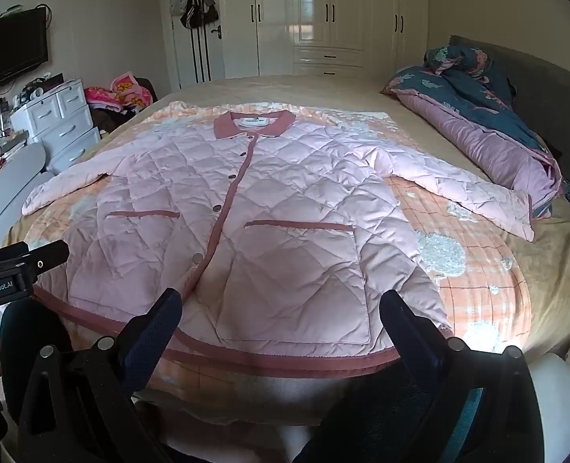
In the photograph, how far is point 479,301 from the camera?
0.243 metres

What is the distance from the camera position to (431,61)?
0.972 metres

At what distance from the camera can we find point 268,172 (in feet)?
1.471

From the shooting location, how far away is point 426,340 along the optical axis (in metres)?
0.067

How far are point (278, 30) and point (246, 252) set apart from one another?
9.238 feet

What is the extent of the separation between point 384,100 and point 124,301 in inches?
53.78

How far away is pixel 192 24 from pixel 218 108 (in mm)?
2826

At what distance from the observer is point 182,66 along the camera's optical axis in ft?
8.890

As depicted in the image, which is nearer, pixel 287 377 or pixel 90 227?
pixel 287 377

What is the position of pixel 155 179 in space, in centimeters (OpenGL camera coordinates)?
(-26.0, 10.2, -43.3)

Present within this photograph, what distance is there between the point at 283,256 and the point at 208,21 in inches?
137.30

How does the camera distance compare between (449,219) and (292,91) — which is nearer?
(449,219)

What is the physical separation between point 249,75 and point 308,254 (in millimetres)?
2828

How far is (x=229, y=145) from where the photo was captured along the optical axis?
0.555 meters

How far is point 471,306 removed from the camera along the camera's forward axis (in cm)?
24.1

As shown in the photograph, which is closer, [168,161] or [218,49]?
[168,161]

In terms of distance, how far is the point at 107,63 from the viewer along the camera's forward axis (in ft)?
4.908

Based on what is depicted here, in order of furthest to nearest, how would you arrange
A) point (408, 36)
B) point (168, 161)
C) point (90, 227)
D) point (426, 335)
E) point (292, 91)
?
1. point (408, 36)
2. point (292, 91)
3. point (168, 161)
4. point (90, 227)
5. point (426, 335)

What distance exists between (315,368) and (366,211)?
0.728 feet

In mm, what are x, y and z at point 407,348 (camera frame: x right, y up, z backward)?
(46, -44, -76)

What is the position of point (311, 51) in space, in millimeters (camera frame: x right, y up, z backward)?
(306, 2004, -2181)

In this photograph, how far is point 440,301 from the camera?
20.2 centimetres

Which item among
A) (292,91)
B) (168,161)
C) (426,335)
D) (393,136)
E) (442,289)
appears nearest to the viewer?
(426,335)
